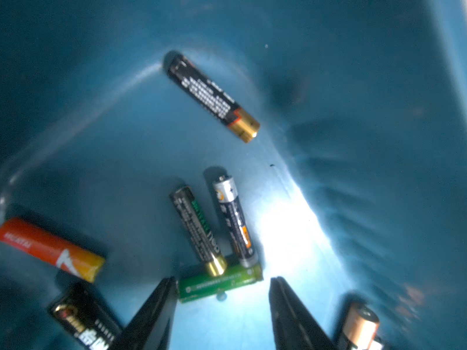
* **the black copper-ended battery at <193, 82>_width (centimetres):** 1.0
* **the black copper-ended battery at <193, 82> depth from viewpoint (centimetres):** 8.2
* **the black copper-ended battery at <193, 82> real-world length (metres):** 0.044
